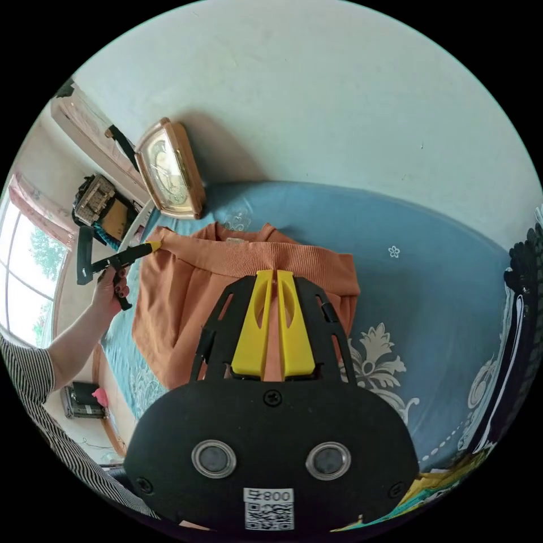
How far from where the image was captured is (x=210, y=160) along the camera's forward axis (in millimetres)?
610

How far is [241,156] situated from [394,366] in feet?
2.812

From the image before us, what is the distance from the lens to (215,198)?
0.708 metres

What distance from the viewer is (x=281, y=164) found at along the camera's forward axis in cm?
52.0

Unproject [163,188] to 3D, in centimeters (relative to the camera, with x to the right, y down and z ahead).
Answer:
(-66.0, -52.3, 73.2)

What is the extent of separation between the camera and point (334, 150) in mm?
375

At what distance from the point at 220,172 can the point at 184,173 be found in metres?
0.215

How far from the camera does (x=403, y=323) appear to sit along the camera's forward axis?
29.0 cm

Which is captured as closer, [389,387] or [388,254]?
[389,387]

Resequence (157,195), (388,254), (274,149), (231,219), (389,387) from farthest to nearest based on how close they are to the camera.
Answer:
(157,195) → (231,219) → (274,149) → (388,254) → (389,387)

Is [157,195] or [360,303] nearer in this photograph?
[360,303]

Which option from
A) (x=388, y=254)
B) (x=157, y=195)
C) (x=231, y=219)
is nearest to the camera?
(x=388, y=254)

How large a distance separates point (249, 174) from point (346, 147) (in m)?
0.432

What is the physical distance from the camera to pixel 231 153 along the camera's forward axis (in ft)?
1.776

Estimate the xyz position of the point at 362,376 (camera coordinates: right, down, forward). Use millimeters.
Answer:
(201, 226, 289)

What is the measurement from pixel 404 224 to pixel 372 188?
16.7 cm

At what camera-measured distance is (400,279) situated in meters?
0.321

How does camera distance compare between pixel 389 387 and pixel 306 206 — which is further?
pixel 306 206

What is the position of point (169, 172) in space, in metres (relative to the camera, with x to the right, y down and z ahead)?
(-0.531, -0.532, 0.610)

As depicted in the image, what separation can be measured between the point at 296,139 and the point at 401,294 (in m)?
0.538

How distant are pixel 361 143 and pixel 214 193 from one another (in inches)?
27.50

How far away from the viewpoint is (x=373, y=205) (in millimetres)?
407

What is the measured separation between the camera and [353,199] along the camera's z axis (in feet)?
1.430
